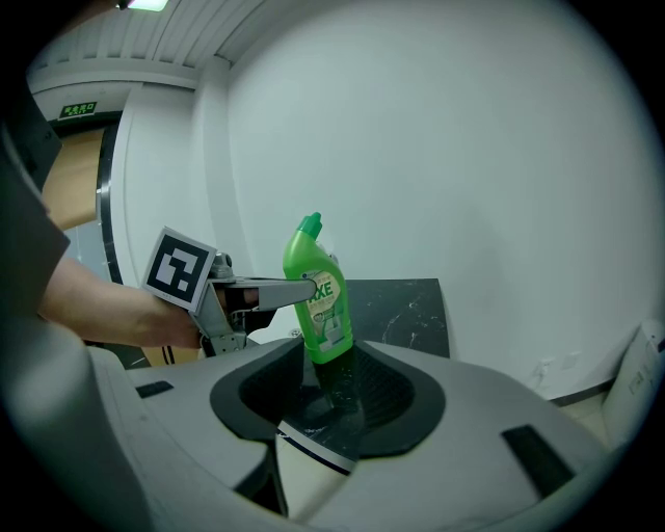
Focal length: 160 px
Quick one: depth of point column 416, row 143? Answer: 37.6 cm
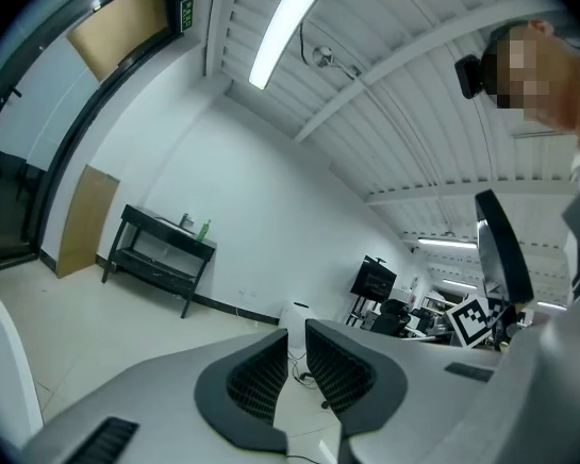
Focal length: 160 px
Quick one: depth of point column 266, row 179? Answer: 213.9 cm
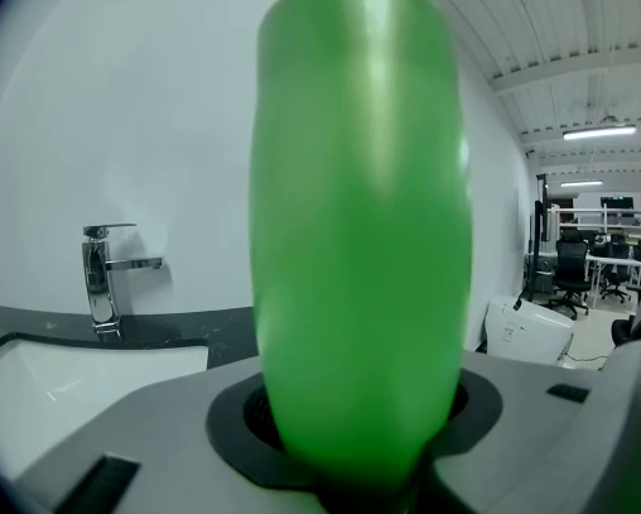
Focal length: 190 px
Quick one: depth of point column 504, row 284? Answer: 139.0 cm
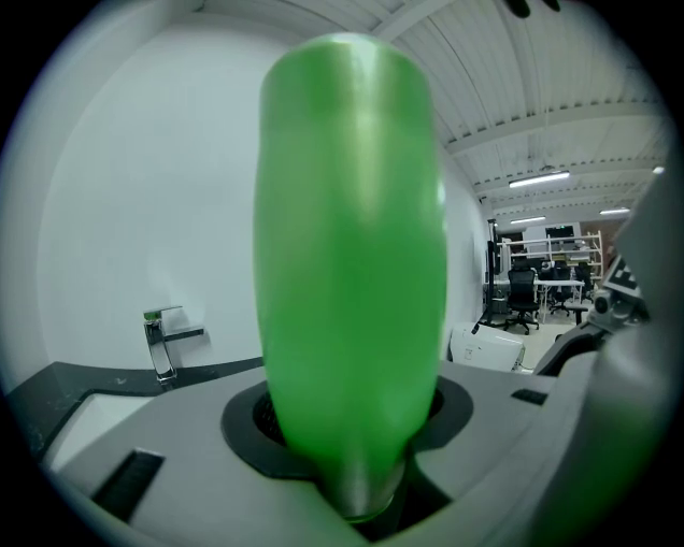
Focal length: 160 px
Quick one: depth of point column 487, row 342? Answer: 99.1 cm
